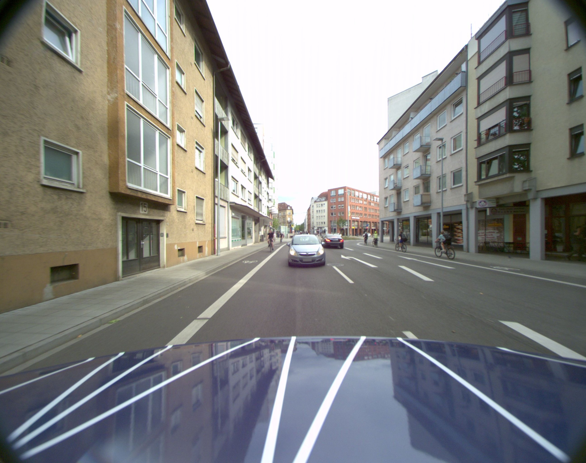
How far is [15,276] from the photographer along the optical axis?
3895mm

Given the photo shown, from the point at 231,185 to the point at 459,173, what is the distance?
18.8 meters

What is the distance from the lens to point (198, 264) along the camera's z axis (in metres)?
10.2

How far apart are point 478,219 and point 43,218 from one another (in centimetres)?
2143

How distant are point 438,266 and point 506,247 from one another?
10206 mm

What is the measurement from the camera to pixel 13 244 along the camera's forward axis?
386cm

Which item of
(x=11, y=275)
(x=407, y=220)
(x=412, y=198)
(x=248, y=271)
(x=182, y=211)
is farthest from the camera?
(x=407, y=220)

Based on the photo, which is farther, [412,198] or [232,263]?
[412,198]

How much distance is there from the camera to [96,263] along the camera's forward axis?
5.46m

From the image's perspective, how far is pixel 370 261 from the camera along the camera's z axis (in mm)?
12061

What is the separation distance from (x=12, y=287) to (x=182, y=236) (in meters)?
5.84

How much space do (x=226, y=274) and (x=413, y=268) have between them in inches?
335

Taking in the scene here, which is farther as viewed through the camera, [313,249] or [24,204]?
[313,249]

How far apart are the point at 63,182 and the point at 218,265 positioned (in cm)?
623

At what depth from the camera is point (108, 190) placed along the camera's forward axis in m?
5.71

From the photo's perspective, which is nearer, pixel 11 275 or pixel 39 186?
pixel 11 275

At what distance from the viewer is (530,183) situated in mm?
11105

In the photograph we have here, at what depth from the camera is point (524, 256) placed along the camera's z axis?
13601 millimetres

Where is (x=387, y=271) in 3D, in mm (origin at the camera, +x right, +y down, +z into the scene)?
(3972, 1609, 8750)

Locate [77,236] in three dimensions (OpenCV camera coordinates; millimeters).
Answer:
(-5263, 59, 4997)

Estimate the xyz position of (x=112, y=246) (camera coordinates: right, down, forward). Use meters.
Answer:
(-5.23, 0.37, 5.91)

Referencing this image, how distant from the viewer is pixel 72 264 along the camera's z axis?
487 centimetres

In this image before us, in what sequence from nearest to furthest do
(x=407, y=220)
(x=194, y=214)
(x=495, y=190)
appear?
(x=194, y=214) < (x=495, y=190) < (x=407, y=220)
